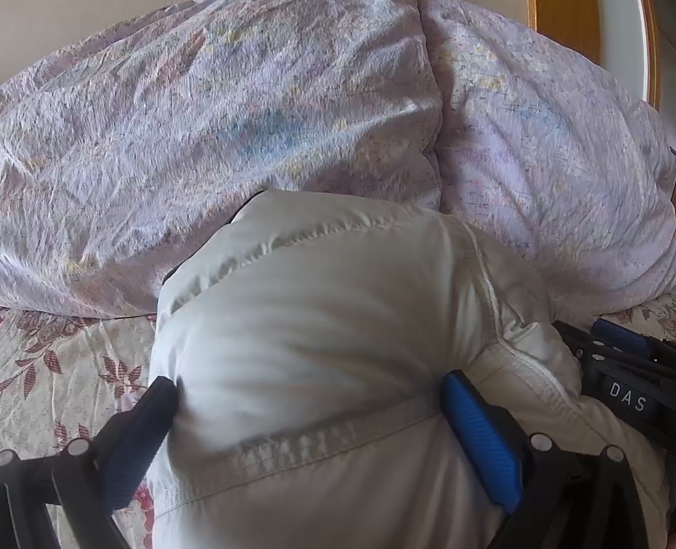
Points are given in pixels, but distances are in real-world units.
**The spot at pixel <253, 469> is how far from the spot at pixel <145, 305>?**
I'd say 21.3 cm.

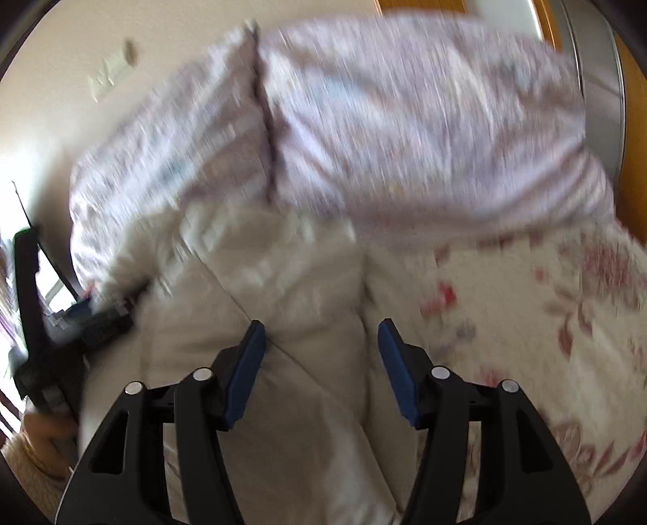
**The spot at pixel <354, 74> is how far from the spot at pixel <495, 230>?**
I'd say 25.1 cm.

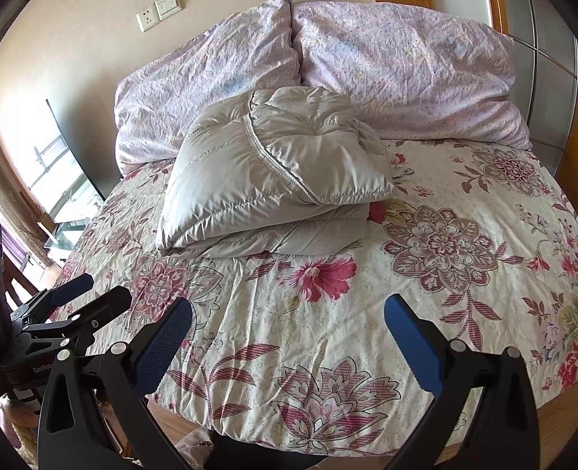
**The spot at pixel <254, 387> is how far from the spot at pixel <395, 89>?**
I'd say 52.2 cm.

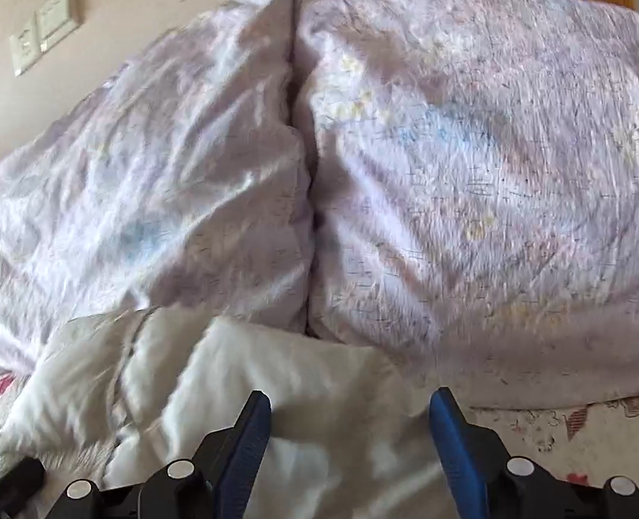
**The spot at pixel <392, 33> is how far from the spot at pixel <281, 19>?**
I'd say 10.0 cm.

